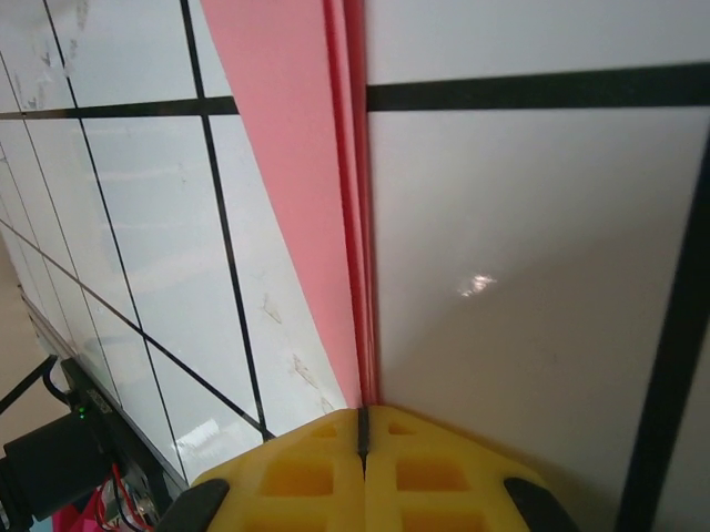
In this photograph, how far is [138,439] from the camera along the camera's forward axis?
1.007 feet

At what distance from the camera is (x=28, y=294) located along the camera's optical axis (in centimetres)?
50.1

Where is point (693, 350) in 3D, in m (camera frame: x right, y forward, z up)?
(0.039, 0.049, -0.009)

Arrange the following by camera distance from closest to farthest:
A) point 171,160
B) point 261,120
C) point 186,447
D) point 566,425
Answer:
point 566,425 → point 261,120 → point 171,160 → point 186,447

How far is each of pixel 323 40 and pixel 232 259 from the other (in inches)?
2.64

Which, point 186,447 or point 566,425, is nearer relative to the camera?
point 566,425

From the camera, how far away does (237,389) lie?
149 mm

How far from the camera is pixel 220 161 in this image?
0.108 metres

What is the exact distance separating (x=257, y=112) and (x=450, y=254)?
5.0 cm

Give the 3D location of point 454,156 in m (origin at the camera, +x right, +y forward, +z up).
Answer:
(0.014, 0.063, 0.016)

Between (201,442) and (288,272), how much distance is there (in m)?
0.138

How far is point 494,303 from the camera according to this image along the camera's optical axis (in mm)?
66

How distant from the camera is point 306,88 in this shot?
77mm

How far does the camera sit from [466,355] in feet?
0.240

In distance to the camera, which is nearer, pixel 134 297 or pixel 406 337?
pixel 406 337

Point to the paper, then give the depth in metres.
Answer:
(294, 144), 0.084 metres

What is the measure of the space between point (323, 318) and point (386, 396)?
0.021 m

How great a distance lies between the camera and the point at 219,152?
4.21 inches
